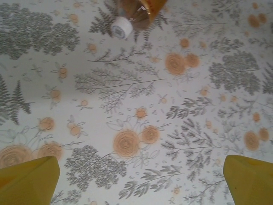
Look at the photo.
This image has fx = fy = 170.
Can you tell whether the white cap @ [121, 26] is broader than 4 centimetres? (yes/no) No.
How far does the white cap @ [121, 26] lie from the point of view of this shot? Roughly 24.5 centimetres.
